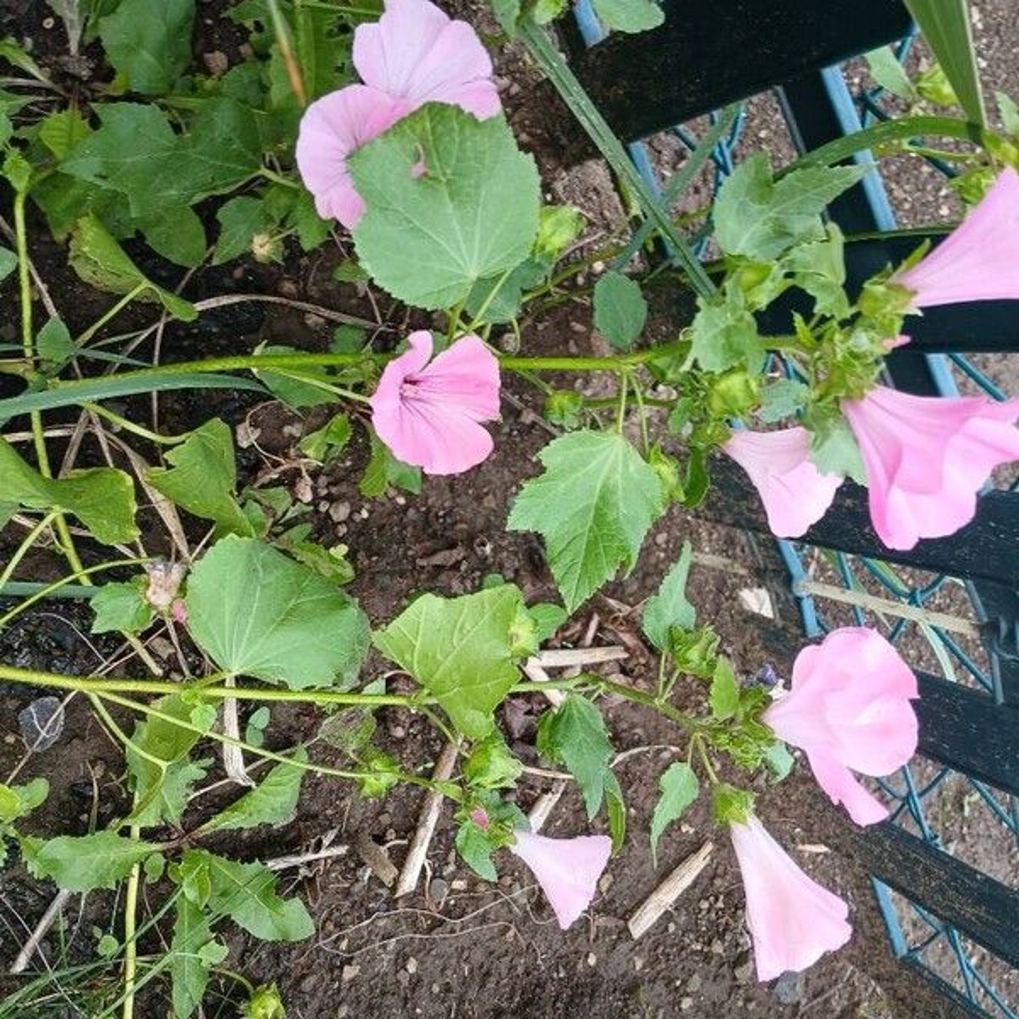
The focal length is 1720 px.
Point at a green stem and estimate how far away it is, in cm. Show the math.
Position in the image: (612, 148)
Opposite edges: (523, 22), (710, 294)
Apparent size = sqrt((710 - 523)**2 + (294 - 22)**2) = 330 px
Physical size ~ 10.9 cm
Depth = focal length * physical size / apparent size = 1720 * 10.9 / 330 = 56.8 cm
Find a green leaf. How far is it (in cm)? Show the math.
Position in the image: (444, 204)
Opposite edges: (399, 299), (489, 118)
Apparent size = sqrt((489 - 399)**2 + (299 - 118)**2) = 202 px
Physical size ~ 6.6 cm
Depth = focal length * physical size / apparent size = 1720 * 6.6 / 202 = 56.2 cm
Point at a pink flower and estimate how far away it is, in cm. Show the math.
Position in the image: (850, 715)
Opposite edges: (844, 627), (856, 822)
Apparent size = sqrt((856 - 844)**2 + (822 - 627)**2) = 195 px
Physical size ~ 6.6 cm
Depth = focal length * physical size / apparent size = 1720 * 6.6 / 195 = 58.2 cm
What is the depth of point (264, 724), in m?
0.778
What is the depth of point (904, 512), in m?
0.513
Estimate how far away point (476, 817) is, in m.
0.673
